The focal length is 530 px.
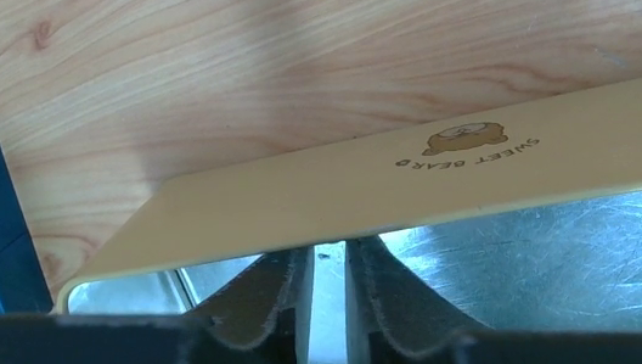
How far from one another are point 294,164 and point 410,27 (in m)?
0.05

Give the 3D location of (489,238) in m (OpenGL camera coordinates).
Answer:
(0.048, -0.016, -0.150)

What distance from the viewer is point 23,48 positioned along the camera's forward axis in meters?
0.15

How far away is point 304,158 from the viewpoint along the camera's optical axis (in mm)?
142

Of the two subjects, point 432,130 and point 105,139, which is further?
point 105,139

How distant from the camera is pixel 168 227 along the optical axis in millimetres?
127

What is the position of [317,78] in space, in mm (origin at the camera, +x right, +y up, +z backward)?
(-1, 27, -139)

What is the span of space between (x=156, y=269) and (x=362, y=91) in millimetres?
67

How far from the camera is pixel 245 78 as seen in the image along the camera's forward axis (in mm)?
142

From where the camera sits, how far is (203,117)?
149mm

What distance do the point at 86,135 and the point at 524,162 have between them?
0.403 feet

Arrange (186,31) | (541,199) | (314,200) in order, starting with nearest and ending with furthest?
1. (541,199)
2. (314,200)
3. (186,31)

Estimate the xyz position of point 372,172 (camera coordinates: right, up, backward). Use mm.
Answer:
(12, 2, -122)

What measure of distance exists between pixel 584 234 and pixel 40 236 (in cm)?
16.9

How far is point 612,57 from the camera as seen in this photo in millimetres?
125

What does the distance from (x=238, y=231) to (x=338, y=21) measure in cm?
5.8

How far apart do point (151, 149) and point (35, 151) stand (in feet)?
0.12

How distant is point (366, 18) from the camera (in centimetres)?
13.0

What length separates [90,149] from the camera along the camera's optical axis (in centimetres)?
15.9

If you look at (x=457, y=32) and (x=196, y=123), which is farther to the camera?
(x=196, y=123)

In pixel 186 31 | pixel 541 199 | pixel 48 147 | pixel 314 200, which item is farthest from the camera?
pixel 48 147

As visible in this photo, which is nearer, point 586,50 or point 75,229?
point 586,50

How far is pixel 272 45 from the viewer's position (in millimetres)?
137
